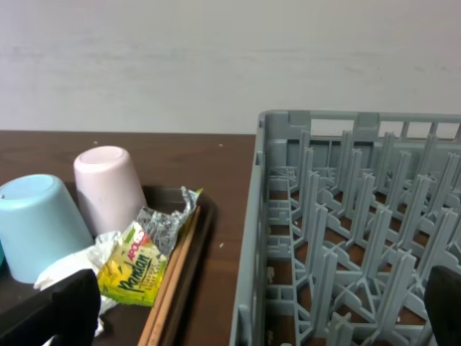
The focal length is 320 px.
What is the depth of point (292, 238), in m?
0.349
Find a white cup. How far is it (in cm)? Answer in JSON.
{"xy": [111, 200], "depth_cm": 33.6}
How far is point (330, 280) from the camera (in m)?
0.236
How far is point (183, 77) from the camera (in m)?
0.564
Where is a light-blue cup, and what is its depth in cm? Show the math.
Location: (43, 232)
Opposite edges: (14, 180), (54, 260)
Size in the image = sqrt((54 - 14)^2 + (260 - 180)^2) = 89 px
True size: about 8.2 cm
Depth = focal length * true size / size in the image = 320 * 8.2 / 89 = 29.5 cm
